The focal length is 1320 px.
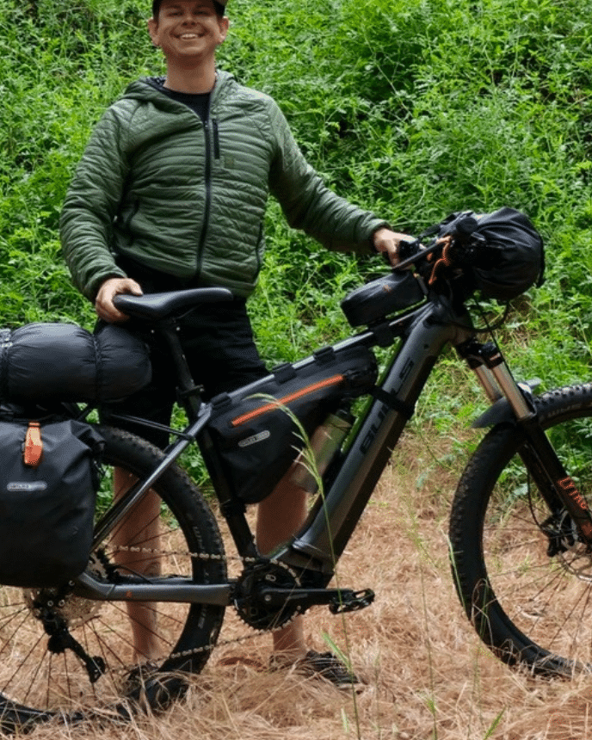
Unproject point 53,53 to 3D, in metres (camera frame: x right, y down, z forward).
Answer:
(-1.51, -1.97, 8.17)

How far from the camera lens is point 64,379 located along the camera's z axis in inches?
133

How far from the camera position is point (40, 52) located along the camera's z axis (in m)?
7.96

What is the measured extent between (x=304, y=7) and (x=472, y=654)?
497cm

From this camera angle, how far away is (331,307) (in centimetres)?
607

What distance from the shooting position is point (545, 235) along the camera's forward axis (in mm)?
6188

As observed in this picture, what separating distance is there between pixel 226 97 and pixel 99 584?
1393mm

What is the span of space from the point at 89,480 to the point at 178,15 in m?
1.28

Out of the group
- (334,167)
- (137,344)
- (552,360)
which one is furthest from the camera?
(334,167)

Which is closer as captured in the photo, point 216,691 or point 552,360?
point 216,691

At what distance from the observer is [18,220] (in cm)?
682

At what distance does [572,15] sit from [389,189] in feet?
5.58

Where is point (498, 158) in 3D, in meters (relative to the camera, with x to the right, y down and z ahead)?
(1.01, -1.05, 6.50)

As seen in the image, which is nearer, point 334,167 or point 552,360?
point 552,360

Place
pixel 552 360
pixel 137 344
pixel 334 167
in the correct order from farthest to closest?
pixel 334 167
pixel 552 360
pixel 137 344

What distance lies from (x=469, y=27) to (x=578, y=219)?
5.33ft

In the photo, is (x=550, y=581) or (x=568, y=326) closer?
(x=550, y=581)

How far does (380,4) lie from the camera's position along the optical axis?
24.5 ft

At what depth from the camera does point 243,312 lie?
382 cm

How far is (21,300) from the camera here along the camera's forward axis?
241 inches

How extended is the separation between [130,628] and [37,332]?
957 mm

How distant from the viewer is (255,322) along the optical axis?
19.5 feet

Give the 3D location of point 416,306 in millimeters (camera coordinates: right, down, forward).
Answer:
(328, -173, 3598)
